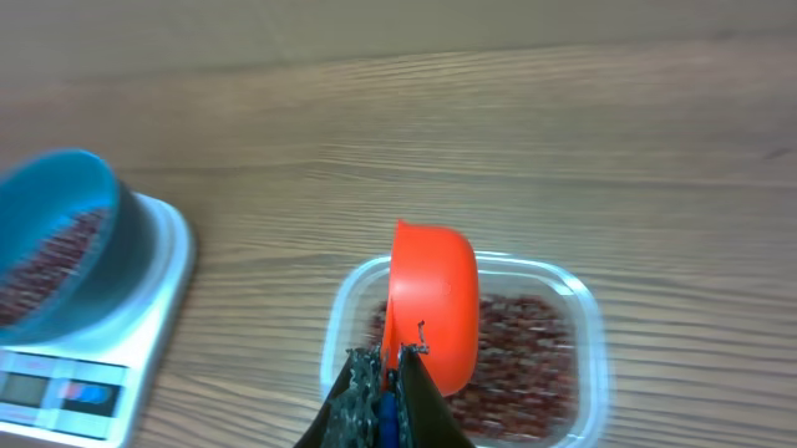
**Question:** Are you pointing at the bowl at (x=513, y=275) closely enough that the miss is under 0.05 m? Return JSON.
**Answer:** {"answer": false}

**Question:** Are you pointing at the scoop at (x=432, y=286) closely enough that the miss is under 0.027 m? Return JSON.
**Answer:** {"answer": true}

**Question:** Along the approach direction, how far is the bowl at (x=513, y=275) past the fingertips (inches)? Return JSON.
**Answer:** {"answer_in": 5.7}

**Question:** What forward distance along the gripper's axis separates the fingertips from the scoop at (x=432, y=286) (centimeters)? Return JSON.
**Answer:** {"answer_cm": 3.5}

